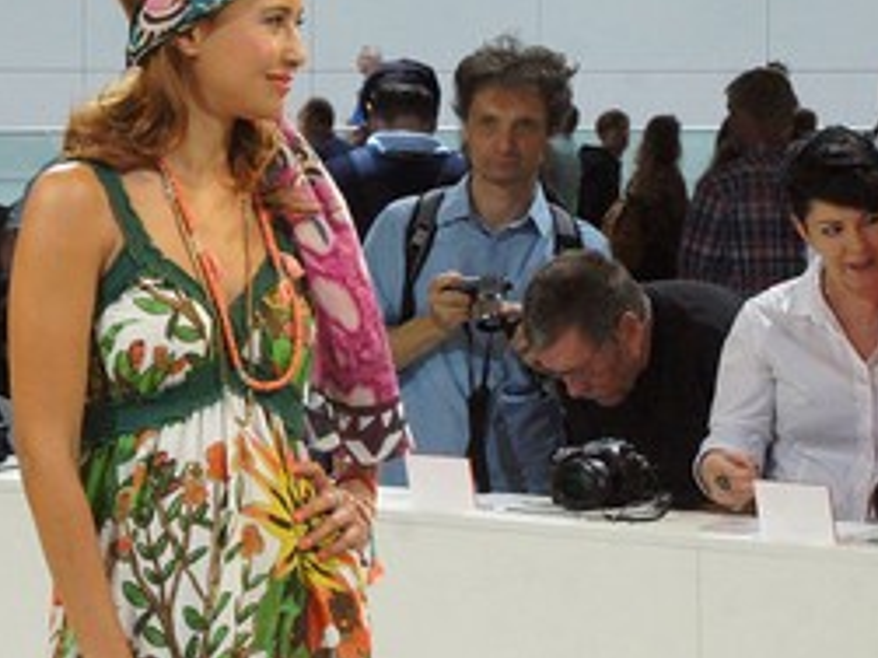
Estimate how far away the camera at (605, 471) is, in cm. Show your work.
Opposite edges: (549, 488), (657, 472)
Real size ≈ 16.8 cm
Size in the image = √((657 - 549)² + (488 - 472)²) = 109 px
Focal length ≈ 4000 px
Distance = focal length × real size / size in the image = 4000 × 16.8 / 109 = 616.5 cm
